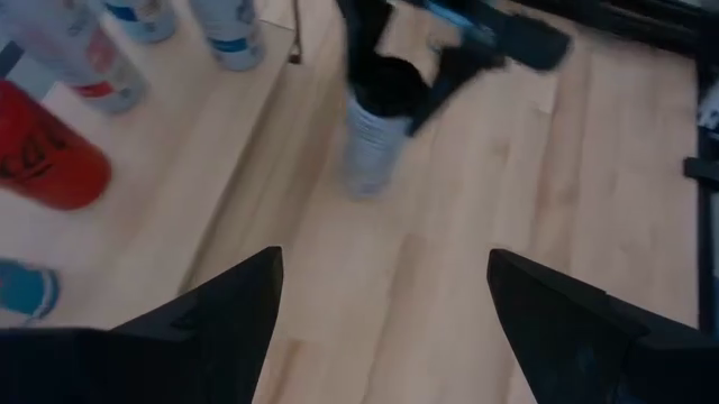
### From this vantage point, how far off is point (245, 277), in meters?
0.078 meters or so.

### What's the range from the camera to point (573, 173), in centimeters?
Close to 43.8 centimeters.

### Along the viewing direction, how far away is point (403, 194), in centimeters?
About 40.7 centimeters.

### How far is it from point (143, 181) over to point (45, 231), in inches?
My estimate is 3.5 inches.

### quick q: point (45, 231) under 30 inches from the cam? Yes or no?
Yes.

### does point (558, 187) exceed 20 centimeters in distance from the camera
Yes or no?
Yes.

